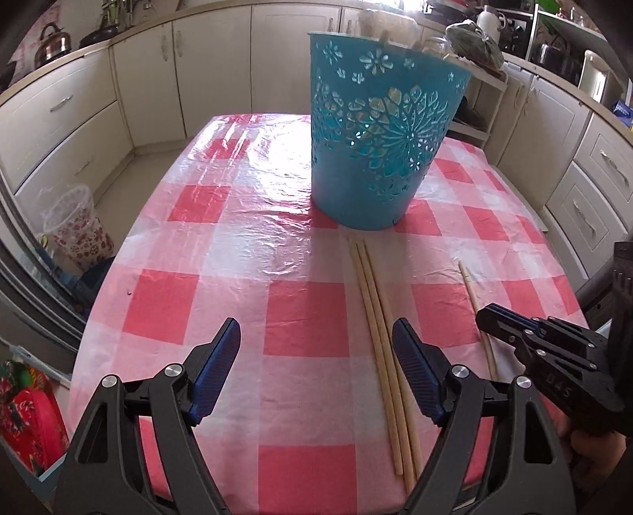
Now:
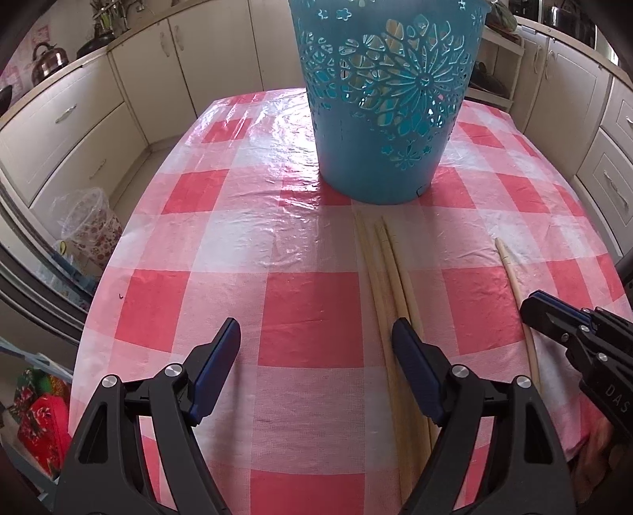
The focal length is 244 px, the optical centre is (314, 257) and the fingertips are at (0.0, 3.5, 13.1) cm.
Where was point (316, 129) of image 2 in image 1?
[315, 162]
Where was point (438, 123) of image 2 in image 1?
[416, 168]
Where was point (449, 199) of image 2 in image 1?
[419, 227]
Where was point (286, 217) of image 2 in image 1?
[283, 235]
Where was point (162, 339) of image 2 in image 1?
[174, 332]
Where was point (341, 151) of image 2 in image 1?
[336, 184]
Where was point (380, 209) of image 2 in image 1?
[361, 234]
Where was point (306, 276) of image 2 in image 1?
[302, 284]
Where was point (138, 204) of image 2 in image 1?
[144, 208]
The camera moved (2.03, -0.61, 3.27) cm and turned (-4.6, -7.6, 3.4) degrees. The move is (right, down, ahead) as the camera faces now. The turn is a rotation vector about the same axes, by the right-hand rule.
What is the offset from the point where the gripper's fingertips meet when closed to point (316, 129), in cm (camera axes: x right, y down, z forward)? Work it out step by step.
Match in image 1: (315, 162)
Lens distortion: large, but it mostly cancels out here
With the camera's turn undone = (315, 162) rotated by (4.6, 7.6, -3.4) degrees = (342, 137)
Parallax in x = 342 - 316 = 26 px
Pixels from centre = 342 - 314 = 28 px
Depth = (focal length * move right - pixels from centre * move ahead) / parallax = (244 * 2.03 - 28 * 3.27) / 26 = (495.32 - 91.56) / 26 = 403.76 / 26 = 15.5 cm
Right of the camera ~ 0.1 cm
Down from the camera ~ -9.0 cm
Offset = (right, down, depth) - fingertips = (0.1, -9.0, 15.5) - (0.0, 3.5, 13.1) = (0.1, -12.5, 2.4) cm
Between the fingers? no
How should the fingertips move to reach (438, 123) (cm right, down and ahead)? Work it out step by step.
Match in image 1: (416, 168)
Lens distortion: too large to triangulate
Depth ~ 11.4 cm
Right of the camera ~ 7.3 cm
Down from the camera ~ -7.9 cm
Offset = (right, down, depth) - fingertips = (7.3, -7.9, 11.4) - (0.0, 3.5, 13.1) = (7.3, -11.4, -1.7) cm
Between the fingers? no
